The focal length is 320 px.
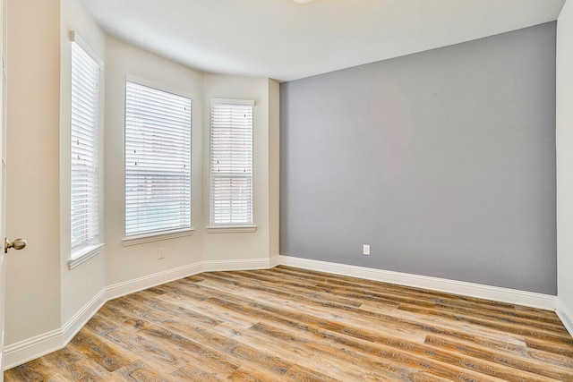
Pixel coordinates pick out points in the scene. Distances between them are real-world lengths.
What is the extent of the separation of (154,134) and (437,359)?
3.40 m

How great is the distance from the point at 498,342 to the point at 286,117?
3.45 meters

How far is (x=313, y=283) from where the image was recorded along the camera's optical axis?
3.80m

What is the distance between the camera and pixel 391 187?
3768mm

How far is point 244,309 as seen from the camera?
299 cm

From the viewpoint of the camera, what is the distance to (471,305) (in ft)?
10.0

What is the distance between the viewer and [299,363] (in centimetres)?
209

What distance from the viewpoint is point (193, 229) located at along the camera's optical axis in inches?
163

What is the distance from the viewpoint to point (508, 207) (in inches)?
123

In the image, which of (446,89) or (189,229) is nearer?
(446,89)

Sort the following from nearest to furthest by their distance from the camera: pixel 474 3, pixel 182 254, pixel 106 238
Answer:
pixel 474 3 < pixel 106 238 < pixel 182 254

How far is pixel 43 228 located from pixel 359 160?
3.18 metres

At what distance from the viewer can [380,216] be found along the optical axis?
12.6ft

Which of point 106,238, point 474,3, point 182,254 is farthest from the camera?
point 182,254

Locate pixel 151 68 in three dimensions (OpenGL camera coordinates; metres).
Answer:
(-1.51, 1.37, -3.62)

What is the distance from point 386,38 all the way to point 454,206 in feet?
6.07

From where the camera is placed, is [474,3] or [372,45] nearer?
[474,3]

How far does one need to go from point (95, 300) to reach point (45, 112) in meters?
1.70

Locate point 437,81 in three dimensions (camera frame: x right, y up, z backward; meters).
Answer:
(1.61, 1.17, -3.46)

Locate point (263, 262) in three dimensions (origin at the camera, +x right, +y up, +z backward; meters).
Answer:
(-0.31, -0.98, -4.45)

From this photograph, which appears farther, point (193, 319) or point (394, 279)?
point (394, 279)

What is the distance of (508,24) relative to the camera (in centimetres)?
294

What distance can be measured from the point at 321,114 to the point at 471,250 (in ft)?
7.76
